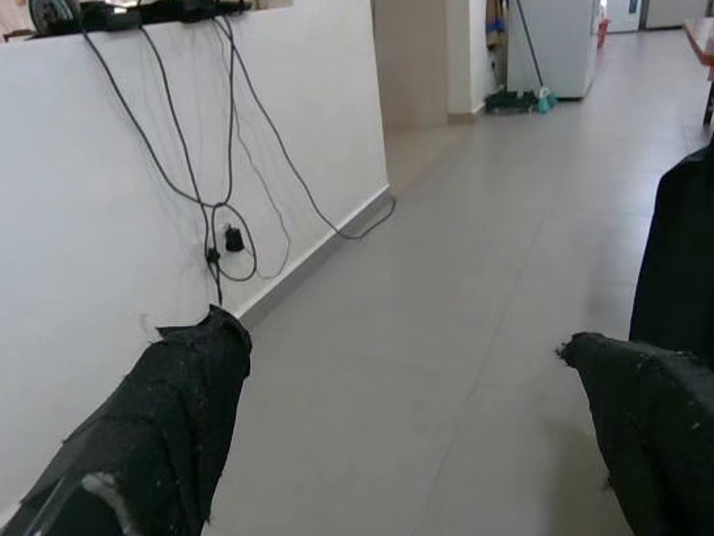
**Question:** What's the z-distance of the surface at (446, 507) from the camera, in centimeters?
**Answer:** 92.1 centimeters

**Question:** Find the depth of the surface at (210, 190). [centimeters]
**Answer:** 128.2 centimeters

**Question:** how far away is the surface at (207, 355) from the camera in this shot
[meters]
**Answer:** 0.084 meters

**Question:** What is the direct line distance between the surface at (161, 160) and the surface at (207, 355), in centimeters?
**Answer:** 116.2 centimeters

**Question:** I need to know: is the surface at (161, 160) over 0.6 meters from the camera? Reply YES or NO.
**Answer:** YES

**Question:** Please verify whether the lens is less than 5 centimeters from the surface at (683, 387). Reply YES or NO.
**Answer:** NO

